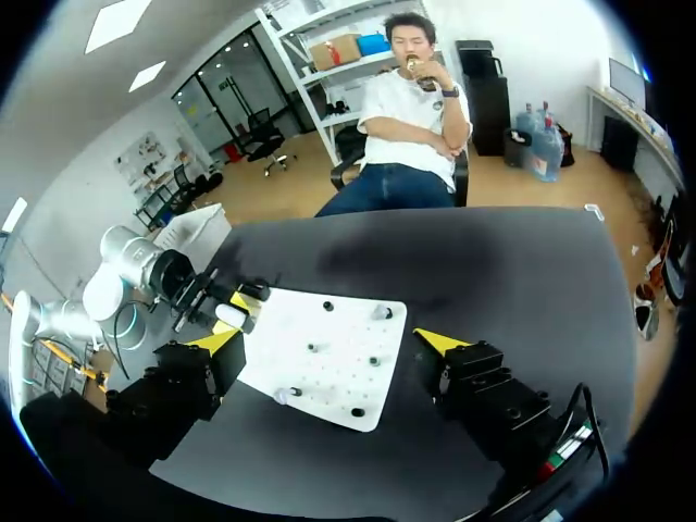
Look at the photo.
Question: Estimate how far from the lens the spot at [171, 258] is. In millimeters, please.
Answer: 272

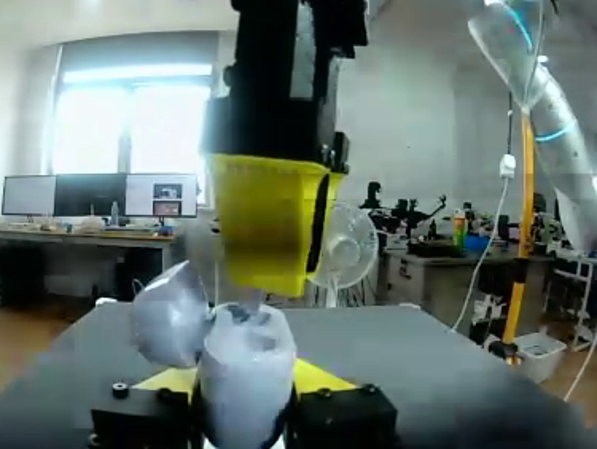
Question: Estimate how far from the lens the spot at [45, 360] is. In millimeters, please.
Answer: 323

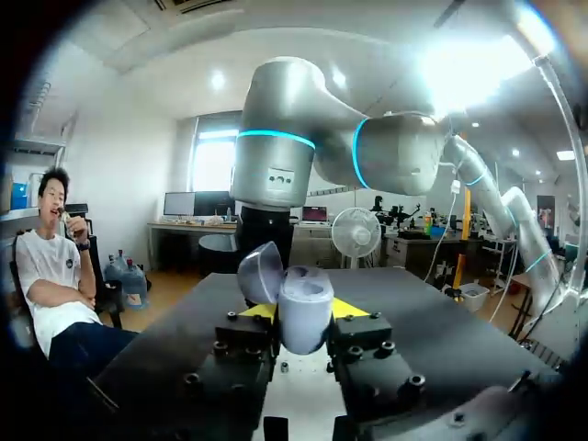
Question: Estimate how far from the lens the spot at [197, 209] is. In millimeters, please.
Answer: 2393

